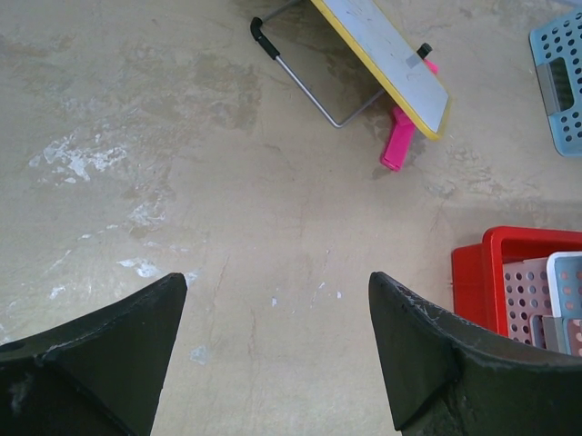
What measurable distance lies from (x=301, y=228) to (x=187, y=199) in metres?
0.120

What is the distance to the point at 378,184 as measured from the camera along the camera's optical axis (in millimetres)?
416

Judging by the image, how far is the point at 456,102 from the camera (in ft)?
1.567

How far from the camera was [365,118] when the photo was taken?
0.426m

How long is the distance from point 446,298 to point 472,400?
1.272 feet

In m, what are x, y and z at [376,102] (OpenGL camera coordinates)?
(0.100, 0.147, -0.435)

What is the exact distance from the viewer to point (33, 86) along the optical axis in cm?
31.9

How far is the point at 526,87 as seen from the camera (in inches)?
20.72

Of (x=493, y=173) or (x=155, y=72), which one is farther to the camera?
(x=493, y=173)

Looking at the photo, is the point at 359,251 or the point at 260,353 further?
the point at 359,251

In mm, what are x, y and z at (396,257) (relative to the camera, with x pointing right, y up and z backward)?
(117, -42, -408)

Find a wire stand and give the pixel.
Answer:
(301,84)

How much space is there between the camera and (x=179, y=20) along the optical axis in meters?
0.374

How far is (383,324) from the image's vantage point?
0.409 feet

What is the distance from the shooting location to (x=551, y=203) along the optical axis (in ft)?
1.645

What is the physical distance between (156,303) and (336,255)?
284 millimetres

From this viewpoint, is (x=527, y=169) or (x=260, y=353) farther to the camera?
(x=527, y=169)

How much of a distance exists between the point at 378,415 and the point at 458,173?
30.8 cm
